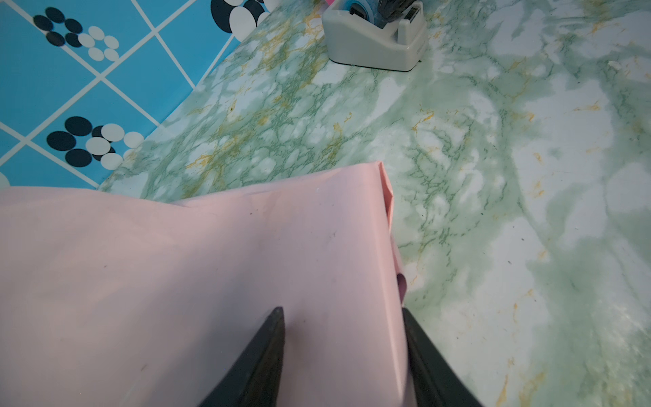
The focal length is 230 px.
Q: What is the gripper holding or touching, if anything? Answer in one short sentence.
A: It has its dark fingers on either side of a smooth, pale pink sheet of material that looks like cloth.
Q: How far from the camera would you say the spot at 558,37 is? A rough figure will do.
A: Approximately 219 mm.
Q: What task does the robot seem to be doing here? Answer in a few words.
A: Handling or folding pink fabric
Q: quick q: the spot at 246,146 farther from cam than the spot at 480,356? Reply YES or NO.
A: YES
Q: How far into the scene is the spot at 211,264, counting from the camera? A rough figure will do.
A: About 120 mm.
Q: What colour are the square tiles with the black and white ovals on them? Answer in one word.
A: Blue
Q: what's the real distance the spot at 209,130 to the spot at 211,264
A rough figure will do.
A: Estimated: 237 mm.
